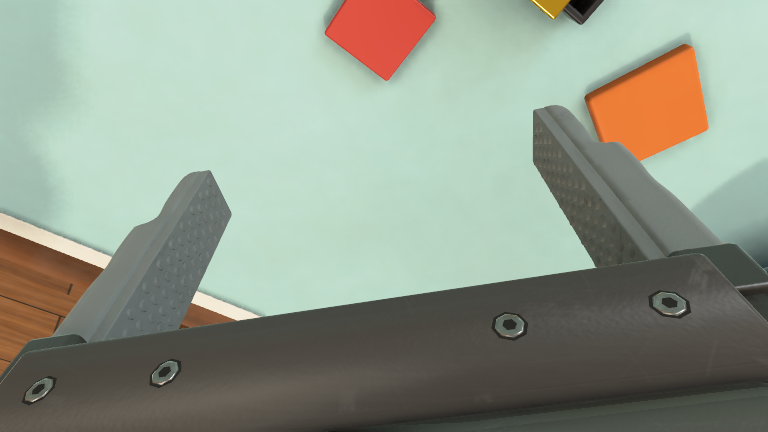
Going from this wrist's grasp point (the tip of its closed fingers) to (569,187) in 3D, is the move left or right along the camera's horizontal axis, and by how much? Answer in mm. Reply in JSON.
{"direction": "right", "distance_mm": 55}

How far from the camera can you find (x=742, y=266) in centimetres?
7.3

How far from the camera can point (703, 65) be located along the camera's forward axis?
0.32 meters

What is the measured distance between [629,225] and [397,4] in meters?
0.24

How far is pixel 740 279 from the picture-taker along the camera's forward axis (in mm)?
71

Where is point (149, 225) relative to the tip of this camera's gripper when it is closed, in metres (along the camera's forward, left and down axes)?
(-0.026, 0.064, 0.020)

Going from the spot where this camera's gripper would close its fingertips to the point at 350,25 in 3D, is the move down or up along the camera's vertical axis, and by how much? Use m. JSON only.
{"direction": "up", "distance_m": 0.110}

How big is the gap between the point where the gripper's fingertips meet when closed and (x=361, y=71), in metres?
0.19

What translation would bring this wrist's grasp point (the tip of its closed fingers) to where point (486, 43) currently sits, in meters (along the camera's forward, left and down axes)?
(0.157, -0.077, -0.105)

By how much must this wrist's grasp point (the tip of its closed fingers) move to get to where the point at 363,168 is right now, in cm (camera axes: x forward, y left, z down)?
(21.6, 1.3, -2.3)

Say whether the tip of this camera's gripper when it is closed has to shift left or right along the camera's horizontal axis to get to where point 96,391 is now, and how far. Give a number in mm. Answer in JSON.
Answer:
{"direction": "left", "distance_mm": 38}

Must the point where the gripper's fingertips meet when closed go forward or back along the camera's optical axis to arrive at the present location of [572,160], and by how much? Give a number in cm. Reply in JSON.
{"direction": "back", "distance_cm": 4.0}

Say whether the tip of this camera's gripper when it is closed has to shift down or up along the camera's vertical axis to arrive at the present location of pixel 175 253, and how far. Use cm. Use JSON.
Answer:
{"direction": "down", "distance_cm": 2.8}

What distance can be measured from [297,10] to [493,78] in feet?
0.49

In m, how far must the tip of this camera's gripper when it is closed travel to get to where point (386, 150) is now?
0.21

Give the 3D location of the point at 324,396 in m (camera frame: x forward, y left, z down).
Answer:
(0.056, 0.008, 0.023)

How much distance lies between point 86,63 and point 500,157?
32.2 centimetres

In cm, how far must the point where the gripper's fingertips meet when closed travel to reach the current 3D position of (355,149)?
20.9

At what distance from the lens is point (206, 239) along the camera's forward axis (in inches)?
5.55

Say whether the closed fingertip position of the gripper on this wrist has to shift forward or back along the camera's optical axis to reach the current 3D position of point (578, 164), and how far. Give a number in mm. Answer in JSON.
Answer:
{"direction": "back", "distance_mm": 42}
